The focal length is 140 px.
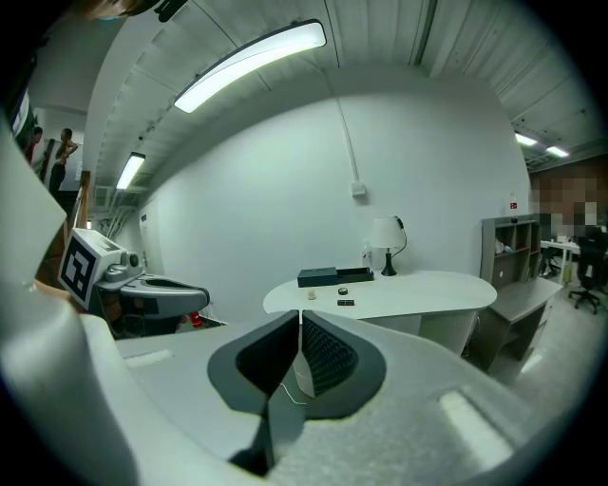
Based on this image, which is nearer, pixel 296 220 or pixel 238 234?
pixel 296 220

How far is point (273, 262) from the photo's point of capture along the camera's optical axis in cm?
118.6

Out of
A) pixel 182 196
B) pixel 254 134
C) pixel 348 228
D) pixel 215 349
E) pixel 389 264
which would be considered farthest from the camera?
pixel 182 196

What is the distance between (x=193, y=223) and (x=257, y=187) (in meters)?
1.029

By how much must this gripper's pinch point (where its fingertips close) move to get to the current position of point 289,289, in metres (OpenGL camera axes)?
(-0.064, -0.237, -0.744)

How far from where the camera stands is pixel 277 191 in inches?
43.23

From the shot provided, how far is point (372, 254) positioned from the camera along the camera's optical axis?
92.0 centimetres

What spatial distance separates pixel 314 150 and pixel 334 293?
0.992 metres

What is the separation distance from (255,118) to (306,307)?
5.328 ft

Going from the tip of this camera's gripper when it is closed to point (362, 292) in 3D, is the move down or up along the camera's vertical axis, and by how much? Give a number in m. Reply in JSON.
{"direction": "down", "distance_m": 0.204}

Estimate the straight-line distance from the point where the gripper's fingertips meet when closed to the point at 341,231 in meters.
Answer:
0.930

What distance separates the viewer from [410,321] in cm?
51.2

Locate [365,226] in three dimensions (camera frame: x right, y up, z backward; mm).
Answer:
(438, 105, -924)

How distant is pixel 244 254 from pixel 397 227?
1218 mm

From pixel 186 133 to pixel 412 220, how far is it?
8.840 ft

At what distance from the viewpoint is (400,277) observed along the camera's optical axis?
0.731 metres

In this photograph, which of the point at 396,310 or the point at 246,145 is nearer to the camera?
the point at 396,310

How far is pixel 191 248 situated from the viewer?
1.560 metres

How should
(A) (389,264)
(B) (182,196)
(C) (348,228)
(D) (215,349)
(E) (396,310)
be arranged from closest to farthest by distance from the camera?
1. (D) (215,349)
2. (E) (396,310)
3. (A) (389,264)
4. (C) (348,228)
5. (B) (182,196)

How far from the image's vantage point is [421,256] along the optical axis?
81.6 cm

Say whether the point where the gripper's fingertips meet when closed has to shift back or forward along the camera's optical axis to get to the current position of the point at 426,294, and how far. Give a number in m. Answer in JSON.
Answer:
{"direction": "forward", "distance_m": 0.391}

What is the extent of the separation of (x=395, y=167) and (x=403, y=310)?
885 millimetres

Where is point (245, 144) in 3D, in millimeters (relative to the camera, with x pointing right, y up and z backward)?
(-519, 913, -1148)

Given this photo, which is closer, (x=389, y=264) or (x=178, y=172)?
(x=389, y=264)

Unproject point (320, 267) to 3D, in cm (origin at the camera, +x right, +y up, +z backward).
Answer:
(14.9, -19.2, -106.2)

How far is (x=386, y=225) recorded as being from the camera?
73.1 centimetres

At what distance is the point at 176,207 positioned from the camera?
1616 mm
